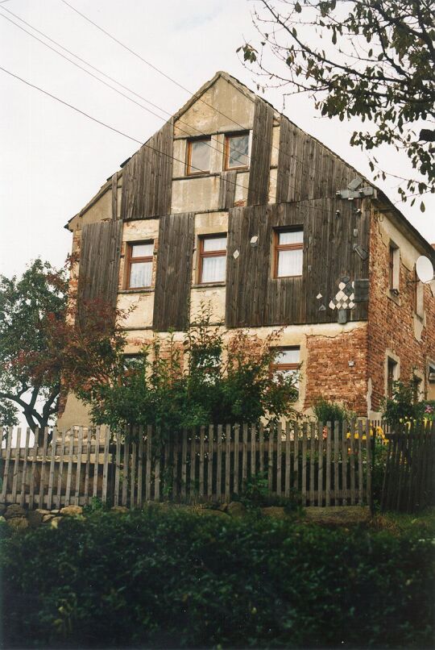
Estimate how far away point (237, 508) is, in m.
15.570
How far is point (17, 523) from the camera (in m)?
16.547
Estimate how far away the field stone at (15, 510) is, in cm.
1704.7
